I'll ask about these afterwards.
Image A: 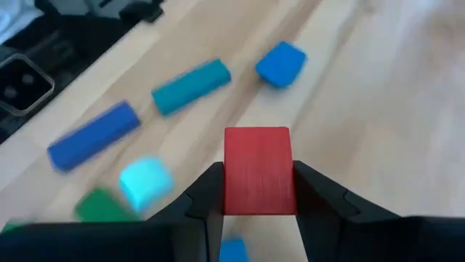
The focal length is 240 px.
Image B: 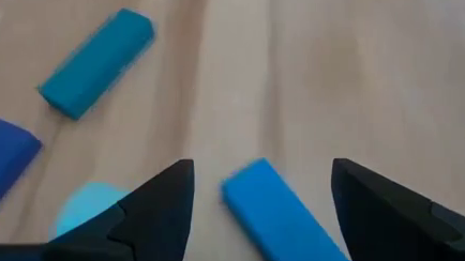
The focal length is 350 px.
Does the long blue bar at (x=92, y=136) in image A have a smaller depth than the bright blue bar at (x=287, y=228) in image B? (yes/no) no
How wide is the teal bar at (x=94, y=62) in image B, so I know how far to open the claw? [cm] 2.7cm
